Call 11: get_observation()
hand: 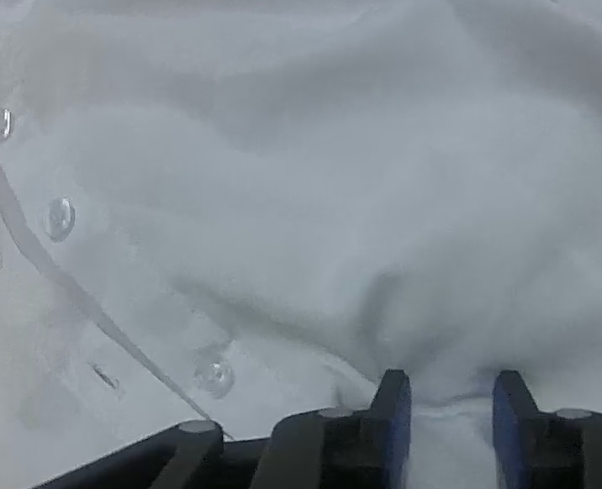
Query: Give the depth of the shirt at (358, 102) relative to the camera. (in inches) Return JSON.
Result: {"value_in": 6.9}
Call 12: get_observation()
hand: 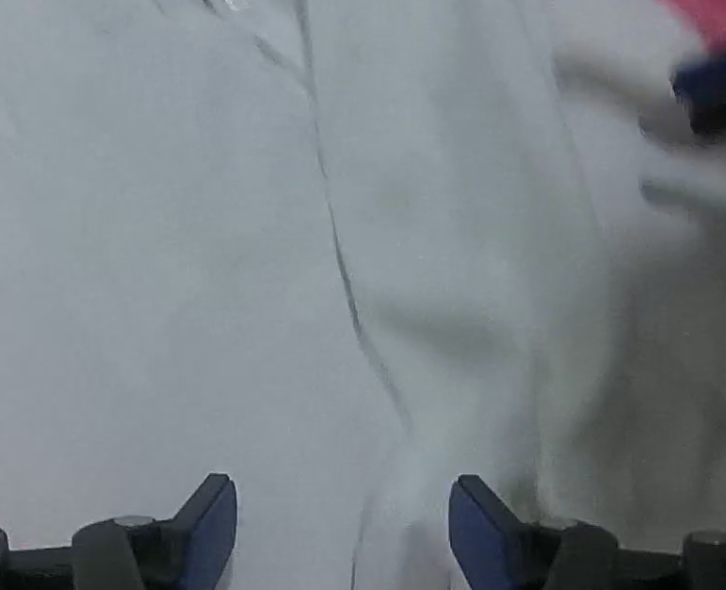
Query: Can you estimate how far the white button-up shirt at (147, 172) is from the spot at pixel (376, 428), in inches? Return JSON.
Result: {"value_in": 4.8}
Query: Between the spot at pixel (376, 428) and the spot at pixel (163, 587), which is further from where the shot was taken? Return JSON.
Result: {"value": "spot at pixel (376, 428)"}
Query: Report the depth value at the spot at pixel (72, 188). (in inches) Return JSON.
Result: {"value_in": 9.2}
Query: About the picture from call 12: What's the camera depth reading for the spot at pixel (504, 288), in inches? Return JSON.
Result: {"value_in": 10.0}
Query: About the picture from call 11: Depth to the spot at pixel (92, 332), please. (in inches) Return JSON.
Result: {"value_in": 6.8}
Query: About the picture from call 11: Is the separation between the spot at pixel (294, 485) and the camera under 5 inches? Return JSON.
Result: {"value": true}
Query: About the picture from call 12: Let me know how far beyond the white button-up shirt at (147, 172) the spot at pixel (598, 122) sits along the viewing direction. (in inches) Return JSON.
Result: {"value_in": 2.5}
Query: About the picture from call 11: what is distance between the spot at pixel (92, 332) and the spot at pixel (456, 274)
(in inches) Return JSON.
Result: {"value_in": 4.0}
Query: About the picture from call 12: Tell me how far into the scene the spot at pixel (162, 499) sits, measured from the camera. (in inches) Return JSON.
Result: {"value_in": 7.7}
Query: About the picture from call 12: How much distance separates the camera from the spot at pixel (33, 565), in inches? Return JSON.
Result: {"value_in": 3.3}
